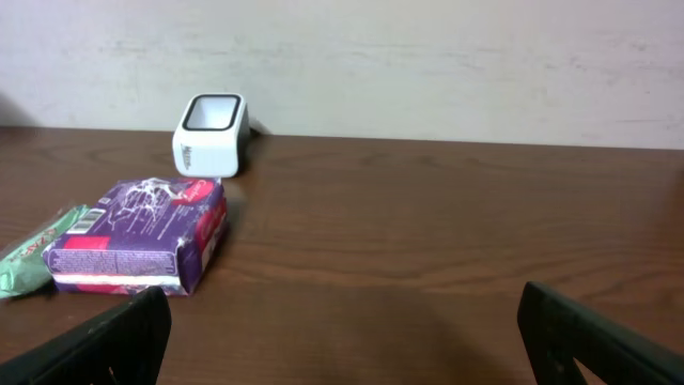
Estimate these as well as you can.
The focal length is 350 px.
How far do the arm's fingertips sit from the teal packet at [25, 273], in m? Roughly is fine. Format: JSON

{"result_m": 0.32}

